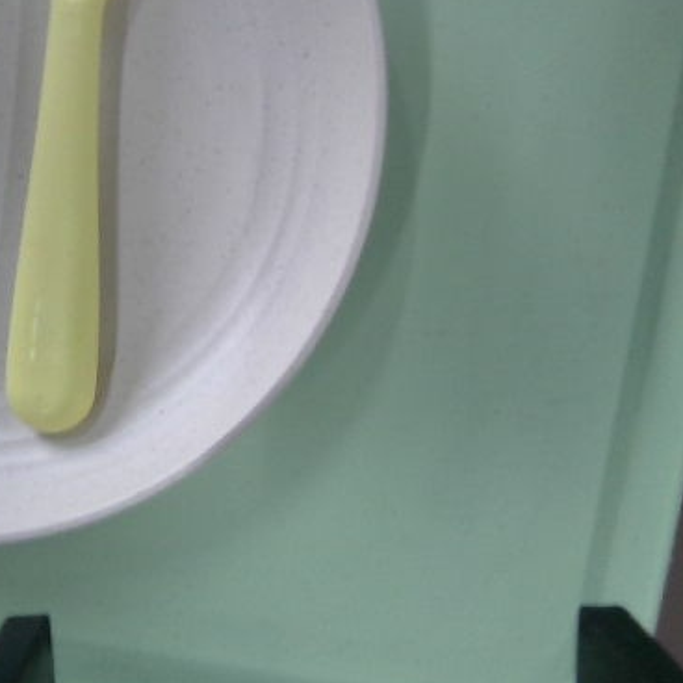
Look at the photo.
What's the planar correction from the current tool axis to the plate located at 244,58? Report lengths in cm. Go 1.3 cm to the left and 11.6 cm up.
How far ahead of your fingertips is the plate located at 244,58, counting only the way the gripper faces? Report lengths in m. About 0.063 m, forward only.
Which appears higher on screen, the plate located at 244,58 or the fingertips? The plate located at 244,58 is higher in the frame.
